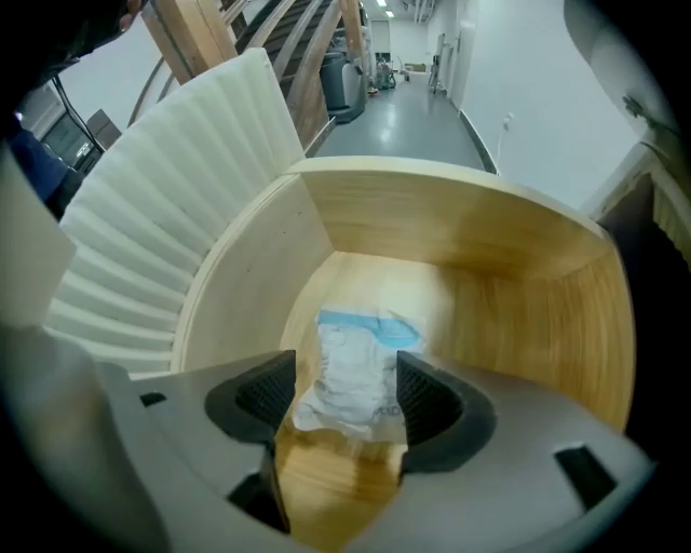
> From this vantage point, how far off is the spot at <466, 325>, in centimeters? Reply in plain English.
In camera coordinates, the spot at <466, 325> has a depth of 12.7 centimeters.
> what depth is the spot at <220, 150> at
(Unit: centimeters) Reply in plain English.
Along the camera's viewing axis, the spot at <220, 150> is 5.7 centimeters out.
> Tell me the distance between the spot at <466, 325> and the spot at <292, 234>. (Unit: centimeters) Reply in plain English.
As the crow flies, the spot at <466, 325> to the spot at <292, 234> is 17.2 centimeters.
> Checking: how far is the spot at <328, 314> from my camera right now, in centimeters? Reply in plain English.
The camera is separated from the spot at <328, 314> by 14.6 centimeters.
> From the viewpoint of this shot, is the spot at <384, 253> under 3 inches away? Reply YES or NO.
NO
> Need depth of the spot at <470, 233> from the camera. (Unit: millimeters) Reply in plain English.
Relative to the camera, the spot at <470, 233> sits at a depth of 103 millimeters.
